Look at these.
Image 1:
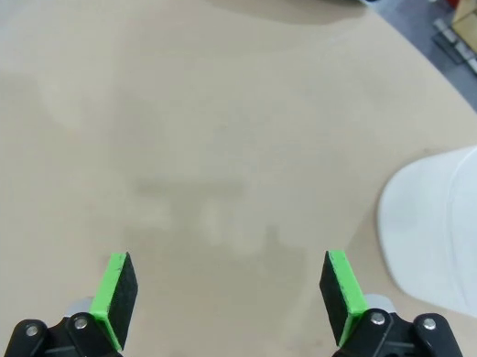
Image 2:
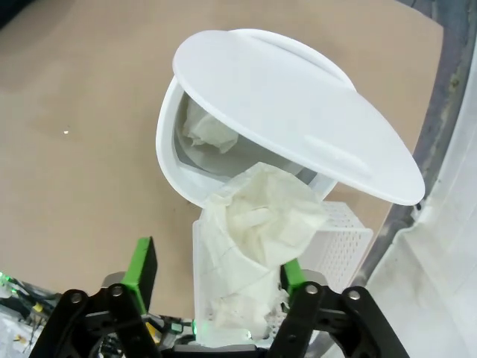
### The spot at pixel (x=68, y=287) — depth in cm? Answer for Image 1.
22.8 centimetres

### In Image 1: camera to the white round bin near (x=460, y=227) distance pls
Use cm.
17.9 centimetres

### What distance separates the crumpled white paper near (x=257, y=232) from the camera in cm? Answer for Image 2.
11.7 centimetres

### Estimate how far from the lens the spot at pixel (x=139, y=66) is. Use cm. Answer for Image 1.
25.3 centimetres

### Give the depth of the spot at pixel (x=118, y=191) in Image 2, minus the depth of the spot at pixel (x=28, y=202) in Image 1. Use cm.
12.1 centimetres

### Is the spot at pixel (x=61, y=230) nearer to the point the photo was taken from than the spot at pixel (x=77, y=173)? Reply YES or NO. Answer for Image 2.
NO

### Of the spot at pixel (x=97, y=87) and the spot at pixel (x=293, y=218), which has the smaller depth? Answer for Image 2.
the spot at pixel (x=293, y=218)

